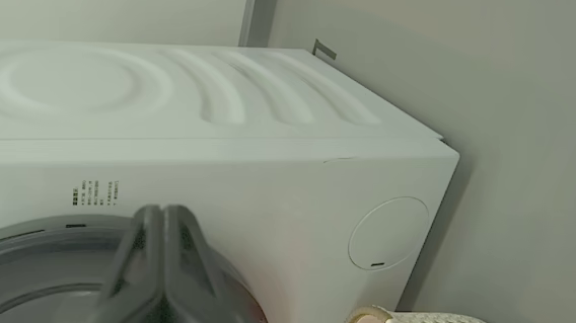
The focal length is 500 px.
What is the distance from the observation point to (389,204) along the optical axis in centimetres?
58.7

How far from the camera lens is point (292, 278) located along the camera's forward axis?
58.5 centimetres

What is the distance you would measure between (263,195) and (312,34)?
1.704ft

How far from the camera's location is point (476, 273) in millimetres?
635

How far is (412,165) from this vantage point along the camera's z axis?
0.570 meters

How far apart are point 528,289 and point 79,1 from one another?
81.7cm

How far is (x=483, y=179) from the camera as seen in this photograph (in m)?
0.625

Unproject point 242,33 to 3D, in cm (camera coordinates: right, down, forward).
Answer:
(-9.4, -25.8, 104.8)

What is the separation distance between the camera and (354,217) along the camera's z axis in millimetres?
578

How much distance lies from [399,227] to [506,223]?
0.339 feet

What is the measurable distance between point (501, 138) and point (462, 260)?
0.149m

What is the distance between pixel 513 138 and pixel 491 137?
0.090 ft

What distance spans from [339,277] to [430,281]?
0.144 meters

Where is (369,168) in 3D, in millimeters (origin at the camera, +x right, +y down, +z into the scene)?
(78, 8, 546)

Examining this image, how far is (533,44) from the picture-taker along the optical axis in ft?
1.851

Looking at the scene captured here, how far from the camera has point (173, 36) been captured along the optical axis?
3.248 ft

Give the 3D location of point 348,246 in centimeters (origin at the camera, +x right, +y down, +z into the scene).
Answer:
(6.5, 9.7, 59.2)

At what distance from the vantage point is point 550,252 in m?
0.555
